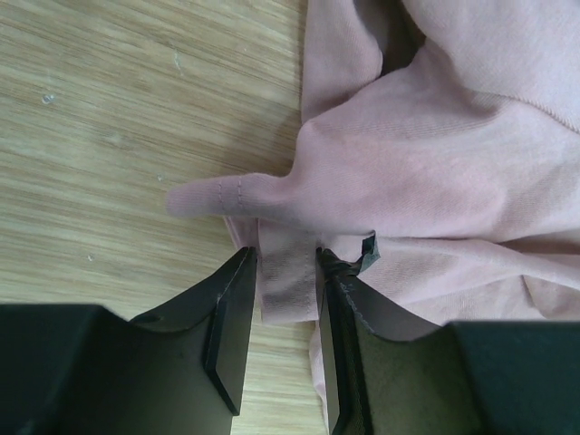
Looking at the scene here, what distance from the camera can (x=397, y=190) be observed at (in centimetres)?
11.9

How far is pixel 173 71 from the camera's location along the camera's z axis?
0.418 feet

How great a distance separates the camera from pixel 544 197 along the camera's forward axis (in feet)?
0.404

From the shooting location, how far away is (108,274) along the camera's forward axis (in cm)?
14.3

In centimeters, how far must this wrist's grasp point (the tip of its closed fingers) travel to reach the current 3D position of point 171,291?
5.0

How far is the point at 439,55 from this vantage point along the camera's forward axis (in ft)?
0.345

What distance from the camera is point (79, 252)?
137mm

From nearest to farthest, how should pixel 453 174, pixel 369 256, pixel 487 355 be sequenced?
pixel 487 355, pixel 453 174, pixel 369 256

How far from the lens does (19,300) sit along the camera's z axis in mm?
137

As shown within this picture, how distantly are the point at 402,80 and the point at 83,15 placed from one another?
108 mm

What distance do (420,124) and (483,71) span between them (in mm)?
22

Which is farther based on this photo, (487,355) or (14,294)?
(14,294)

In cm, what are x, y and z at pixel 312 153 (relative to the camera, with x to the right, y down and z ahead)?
(0.7, -2.1, 11.8)

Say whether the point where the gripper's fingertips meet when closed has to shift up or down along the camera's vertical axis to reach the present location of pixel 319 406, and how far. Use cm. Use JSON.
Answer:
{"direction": "down", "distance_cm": 8.5}

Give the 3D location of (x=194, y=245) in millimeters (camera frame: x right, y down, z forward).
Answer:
(-40, 12, 148)

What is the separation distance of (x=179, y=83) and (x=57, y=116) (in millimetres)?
44

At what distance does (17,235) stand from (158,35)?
89mm

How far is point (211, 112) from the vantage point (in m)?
0.135

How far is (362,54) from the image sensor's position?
0.117 meters

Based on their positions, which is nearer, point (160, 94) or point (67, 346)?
point (67, 346)

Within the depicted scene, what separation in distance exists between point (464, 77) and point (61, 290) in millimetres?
161

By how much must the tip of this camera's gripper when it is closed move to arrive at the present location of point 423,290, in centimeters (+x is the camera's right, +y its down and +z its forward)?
(6.0, 1.4, 0.4)

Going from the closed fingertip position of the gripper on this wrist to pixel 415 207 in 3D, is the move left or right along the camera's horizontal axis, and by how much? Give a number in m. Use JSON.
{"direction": "right", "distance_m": 0.046}

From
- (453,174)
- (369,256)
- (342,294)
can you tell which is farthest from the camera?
(369,256)

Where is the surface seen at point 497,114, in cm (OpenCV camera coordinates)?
(5.7, -2.9, 9.8)

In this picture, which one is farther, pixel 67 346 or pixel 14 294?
pixel 14 294

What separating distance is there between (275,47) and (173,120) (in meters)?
0.047
